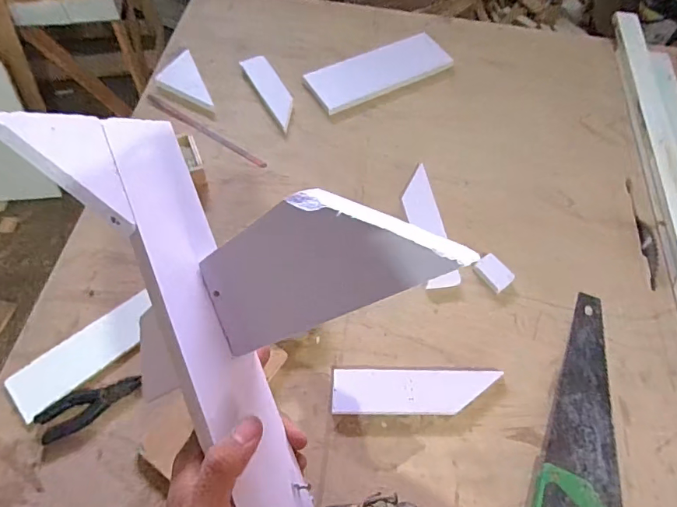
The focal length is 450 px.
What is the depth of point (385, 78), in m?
1.002
